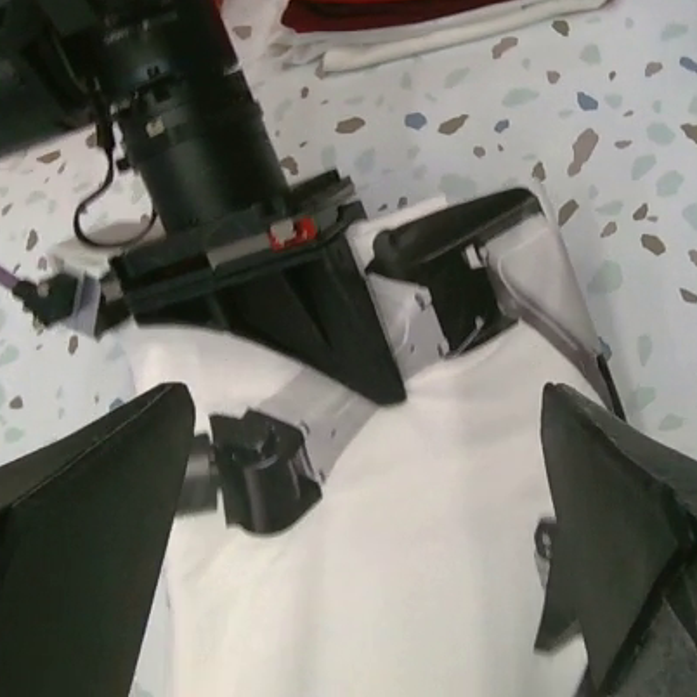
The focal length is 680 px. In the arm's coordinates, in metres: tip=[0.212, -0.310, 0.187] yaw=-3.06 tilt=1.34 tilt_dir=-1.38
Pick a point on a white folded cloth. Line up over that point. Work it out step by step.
White folded cloth: at (529, 7)
Where the gripper would land: (536, 516)
Gap right in the picture ≈ 0.025 m
Gap up in the picture ≈ 0.299 m
Picture right, in the arm's axes = (cos(yaw), sin(yaw)) = (cos(-3.06), sin(-3.06)) = (-0.997, -0.082)
Picture up, in the arm's axes = (-sin(yaw), cos(yaw)) = (0.082, -0.997)
Move = gap right · picture right + gap up · picture up = 0.025 · (-0.997, -0.082) + 0.299 · (0.082, -0.997) = (0.000, -0.300) m
Target = tip + move = (0.212, -0.310) + (0.000, -0.300) = (0.212, -0.610) m
Length of the move = √(0.000² + (-0.300)²) = 0.300 m
Lined up to begin with (within 0.02 m)? 0.300 ≥ 0.02, so no
